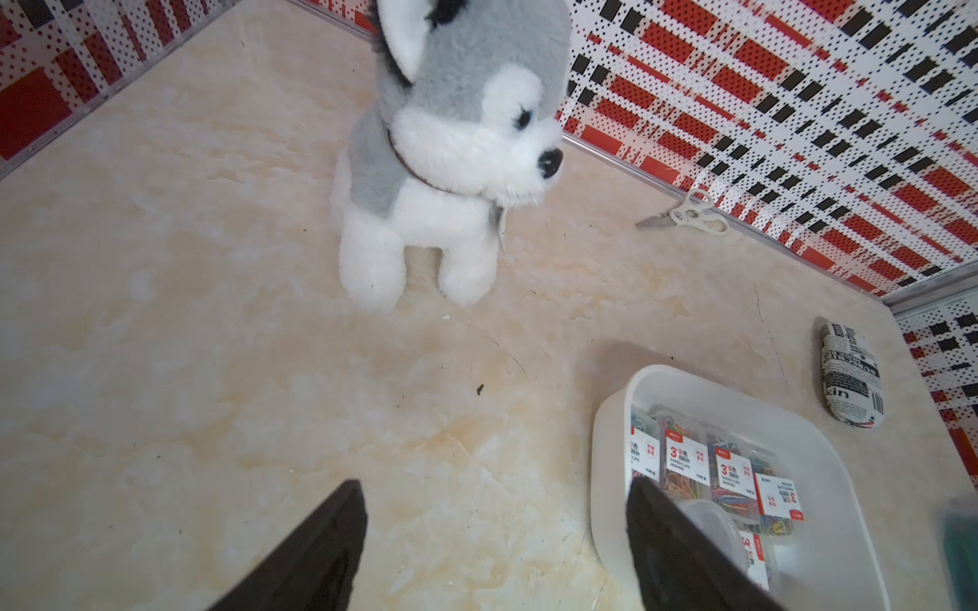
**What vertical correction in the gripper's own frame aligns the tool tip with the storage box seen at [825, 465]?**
Down: 18.8 cm.

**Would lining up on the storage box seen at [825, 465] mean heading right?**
Yes.

